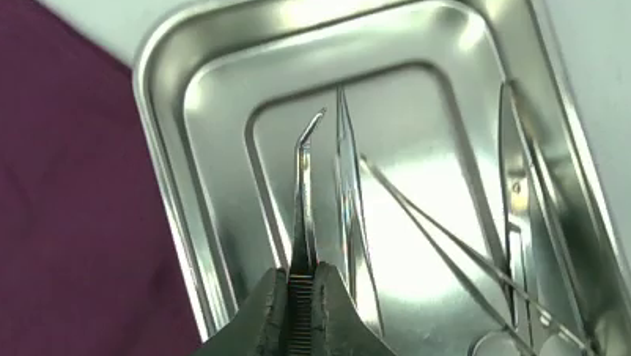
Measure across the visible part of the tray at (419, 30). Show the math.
Physical size: about 15.6 cm
Edges: (184, 269), (591, 158)
Size in the image = sqrt((591 - 184)^2 + (269 - 158)^2) = 422 px
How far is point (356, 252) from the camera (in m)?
0.271
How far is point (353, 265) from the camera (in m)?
0.270
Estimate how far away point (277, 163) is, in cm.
27.3
